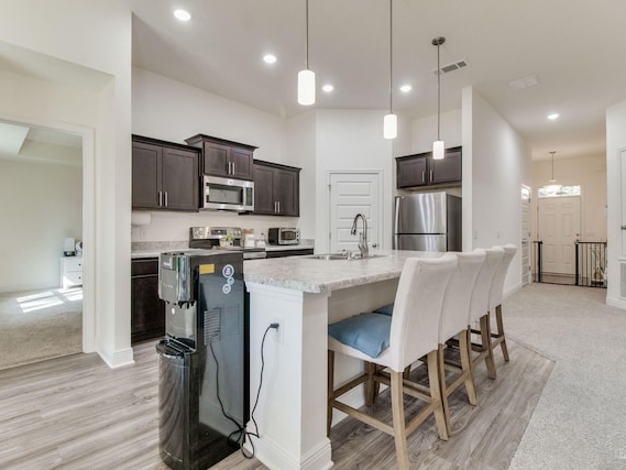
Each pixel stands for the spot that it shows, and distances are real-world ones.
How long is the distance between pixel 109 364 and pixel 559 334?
455cm

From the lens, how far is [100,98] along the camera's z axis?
10.2ft

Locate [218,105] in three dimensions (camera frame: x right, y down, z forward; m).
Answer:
(-1.35, -1.85, 4.66)

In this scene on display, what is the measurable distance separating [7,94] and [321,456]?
367 centimetres

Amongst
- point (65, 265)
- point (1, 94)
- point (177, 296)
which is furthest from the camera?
point (65, 265)

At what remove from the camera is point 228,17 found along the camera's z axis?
2.94 meters

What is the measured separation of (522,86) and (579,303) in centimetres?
347

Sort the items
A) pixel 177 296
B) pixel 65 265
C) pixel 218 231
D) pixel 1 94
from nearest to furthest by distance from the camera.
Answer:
pixel 177 296 → pixel 1 94 → pixel 218 231 → pixel 65 265

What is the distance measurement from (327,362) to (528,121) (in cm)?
610

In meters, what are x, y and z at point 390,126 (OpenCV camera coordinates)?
(0.64, -0.90, 2.69)

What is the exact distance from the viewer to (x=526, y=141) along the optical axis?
270 inches

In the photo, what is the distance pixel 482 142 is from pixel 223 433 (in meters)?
4.80

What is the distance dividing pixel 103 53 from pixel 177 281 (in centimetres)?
241

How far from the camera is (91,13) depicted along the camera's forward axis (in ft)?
8.75

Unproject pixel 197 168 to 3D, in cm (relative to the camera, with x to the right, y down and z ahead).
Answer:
(-142, -81, 402)

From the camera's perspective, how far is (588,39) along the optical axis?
3251 mm

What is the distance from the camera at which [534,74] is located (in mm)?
3982

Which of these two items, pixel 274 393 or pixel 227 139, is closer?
pixel 274 393

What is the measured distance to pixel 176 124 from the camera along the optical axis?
421cm

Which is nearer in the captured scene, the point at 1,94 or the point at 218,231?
the point at 1,94

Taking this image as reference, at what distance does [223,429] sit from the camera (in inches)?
63.8

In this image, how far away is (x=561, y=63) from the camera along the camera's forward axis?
3.73m

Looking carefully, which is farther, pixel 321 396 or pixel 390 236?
pixel 390 236
